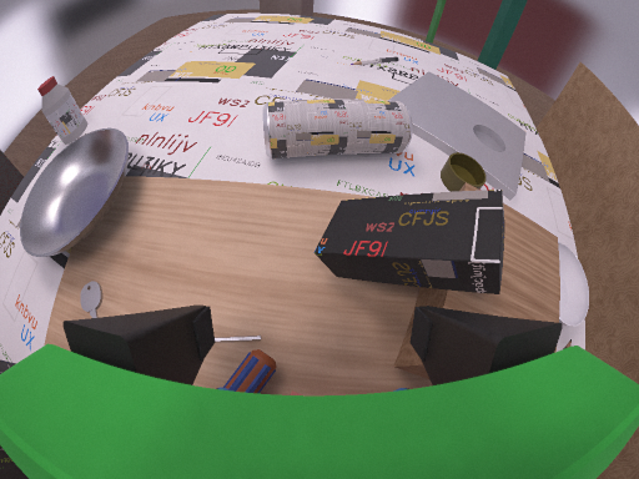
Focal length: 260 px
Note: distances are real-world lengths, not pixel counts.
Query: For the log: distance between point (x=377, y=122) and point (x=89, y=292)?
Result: 0.29 m
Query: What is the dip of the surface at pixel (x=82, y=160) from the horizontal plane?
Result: 40 degrees
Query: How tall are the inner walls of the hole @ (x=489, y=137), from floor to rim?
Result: 0.01 m
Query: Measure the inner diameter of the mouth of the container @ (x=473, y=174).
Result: 0.04 m
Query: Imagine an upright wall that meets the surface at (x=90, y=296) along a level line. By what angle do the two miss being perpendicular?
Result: 1 degree
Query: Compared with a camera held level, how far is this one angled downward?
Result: 62 degrees
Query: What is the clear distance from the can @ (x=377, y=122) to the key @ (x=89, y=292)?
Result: 0.19 m
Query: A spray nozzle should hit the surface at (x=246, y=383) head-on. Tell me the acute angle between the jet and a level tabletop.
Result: 82 degrees
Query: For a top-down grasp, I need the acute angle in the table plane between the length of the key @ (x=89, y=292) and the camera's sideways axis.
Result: 61 degrees
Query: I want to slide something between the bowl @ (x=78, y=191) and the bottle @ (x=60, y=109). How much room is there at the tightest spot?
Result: 0.08 m
